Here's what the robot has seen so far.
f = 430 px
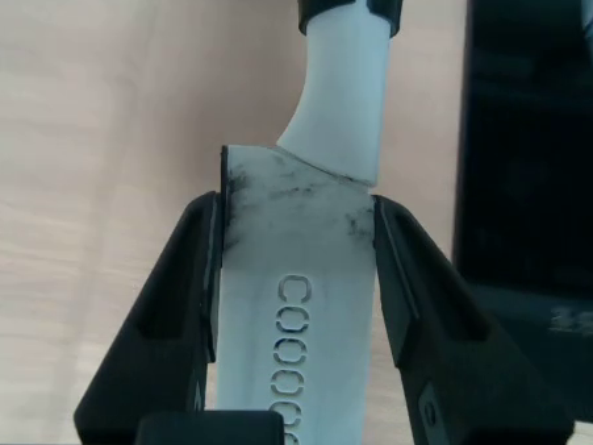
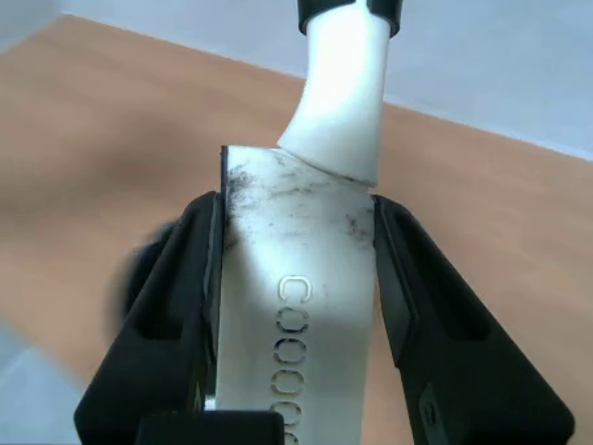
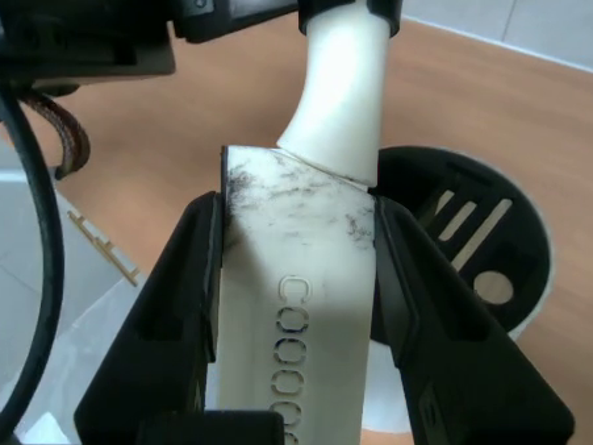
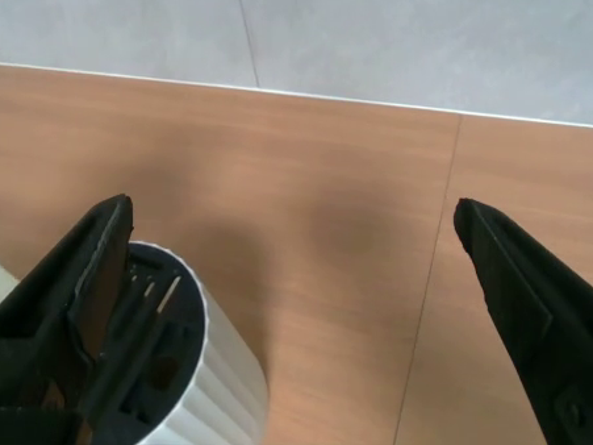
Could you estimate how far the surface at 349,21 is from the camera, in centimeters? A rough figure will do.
Approx. 55 cm.

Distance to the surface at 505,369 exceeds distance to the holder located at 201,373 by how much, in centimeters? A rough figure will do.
Approx. 16 cm.

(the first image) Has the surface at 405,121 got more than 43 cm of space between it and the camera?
No.

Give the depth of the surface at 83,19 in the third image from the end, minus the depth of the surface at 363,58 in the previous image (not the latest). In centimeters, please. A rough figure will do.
87 cm.

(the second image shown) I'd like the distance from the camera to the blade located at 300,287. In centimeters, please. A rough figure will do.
Approx. 14 cm.

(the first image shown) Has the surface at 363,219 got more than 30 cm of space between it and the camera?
No.

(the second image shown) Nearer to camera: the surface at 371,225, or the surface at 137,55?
The surface at 371,225.

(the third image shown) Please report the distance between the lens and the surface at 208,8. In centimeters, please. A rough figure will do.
Approx. 17 cm.

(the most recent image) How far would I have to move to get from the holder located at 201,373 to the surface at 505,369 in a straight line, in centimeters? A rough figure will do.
Approx. 29 cm.

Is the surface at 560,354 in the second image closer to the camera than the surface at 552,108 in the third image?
Yes.

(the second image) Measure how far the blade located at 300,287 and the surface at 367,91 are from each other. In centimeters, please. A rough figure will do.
Approx. 7 cm.

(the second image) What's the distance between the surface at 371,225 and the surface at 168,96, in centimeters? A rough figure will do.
Approx. 72 cm.

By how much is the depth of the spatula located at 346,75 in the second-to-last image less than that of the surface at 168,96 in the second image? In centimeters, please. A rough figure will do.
63 cm.

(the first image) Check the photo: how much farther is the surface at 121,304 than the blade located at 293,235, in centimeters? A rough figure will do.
Approx. 8 cm.

